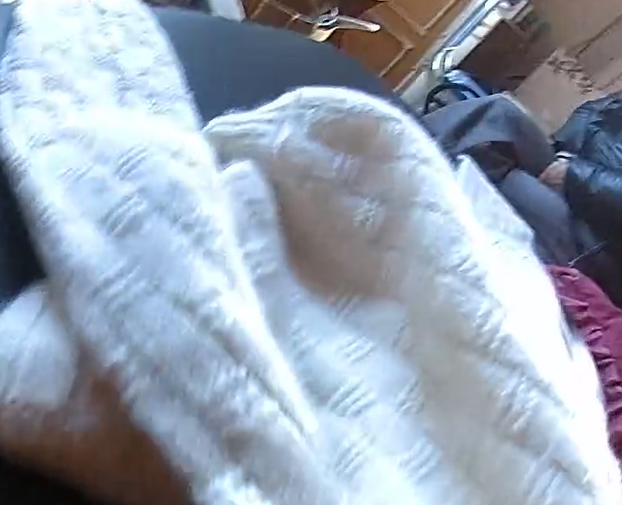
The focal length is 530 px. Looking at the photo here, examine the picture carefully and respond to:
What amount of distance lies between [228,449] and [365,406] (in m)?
0.072

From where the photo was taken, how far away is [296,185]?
0.215 meters

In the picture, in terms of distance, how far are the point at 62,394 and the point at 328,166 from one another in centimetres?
13.9

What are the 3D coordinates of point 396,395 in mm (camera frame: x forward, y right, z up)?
(184, 31, -49)

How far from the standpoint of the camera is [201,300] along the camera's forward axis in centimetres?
13.3

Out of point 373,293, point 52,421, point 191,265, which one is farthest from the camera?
point 373,293

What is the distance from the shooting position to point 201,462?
11.0 cm

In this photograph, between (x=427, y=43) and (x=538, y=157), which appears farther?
(x=427, y=43)

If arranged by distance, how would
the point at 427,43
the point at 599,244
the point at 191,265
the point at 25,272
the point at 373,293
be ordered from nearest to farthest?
the point at 191,265, the point at 25,272, the point at 373,293, the point at 599,244, the point at 427,43

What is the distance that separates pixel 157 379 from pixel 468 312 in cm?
12.1

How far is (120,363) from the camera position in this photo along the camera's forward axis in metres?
0.118

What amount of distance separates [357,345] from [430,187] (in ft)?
0.232

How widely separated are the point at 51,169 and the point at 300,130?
99 mm

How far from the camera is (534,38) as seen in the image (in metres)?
2.634

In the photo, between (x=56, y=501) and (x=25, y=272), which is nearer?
(x=56, y=501)

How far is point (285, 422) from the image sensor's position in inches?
4.91

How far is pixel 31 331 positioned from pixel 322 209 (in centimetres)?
12.4

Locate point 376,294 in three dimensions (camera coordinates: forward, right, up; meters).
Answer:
(0.207, 0.025, -0.015)

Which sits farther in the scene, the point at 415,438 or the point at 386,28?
the point at 386,28

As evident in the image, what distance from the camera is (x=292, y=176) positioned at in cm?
21.6

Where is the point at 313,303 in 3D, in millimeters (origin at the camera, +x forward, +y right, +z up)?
(203, 1, -19)

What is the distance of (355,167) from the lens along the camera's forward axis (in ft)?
0.709

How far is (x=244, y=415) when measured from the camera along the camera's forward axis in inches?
4.71
